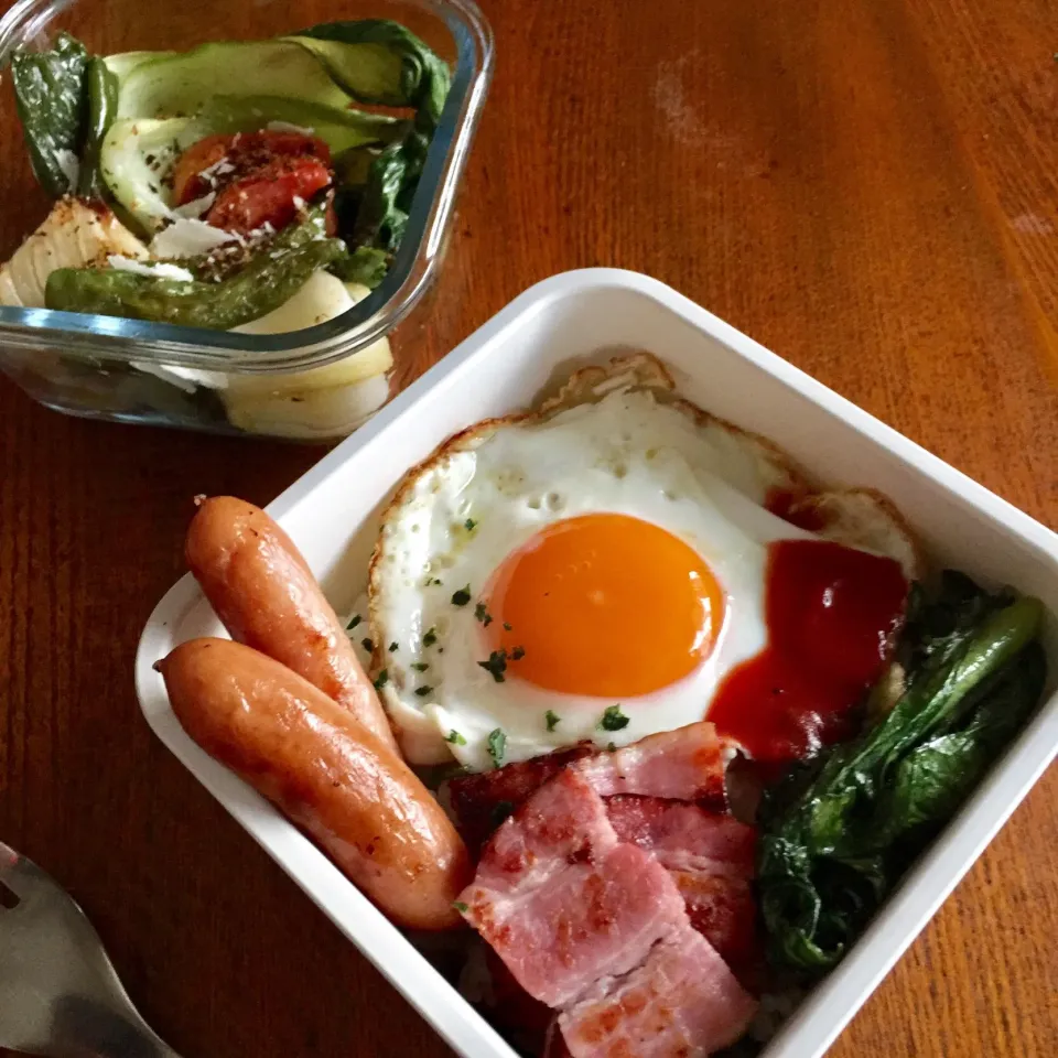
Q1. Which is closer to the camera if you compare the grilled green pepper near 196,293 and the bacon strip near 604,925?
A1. the bacon strip

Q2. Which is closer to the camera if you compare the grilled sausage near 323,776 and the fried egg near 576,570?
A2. the grilled sausage

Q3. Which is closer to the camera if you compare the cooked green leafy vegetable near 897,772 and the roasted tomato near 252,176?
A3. the cooked green leafy vegetable

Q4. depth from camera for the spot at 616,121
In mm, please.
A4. 416 millimetres

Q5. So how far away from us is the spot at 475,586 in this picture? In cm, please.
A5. 34.3 centimetres

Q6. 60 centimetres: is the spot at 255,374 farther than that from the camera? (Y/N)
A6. N

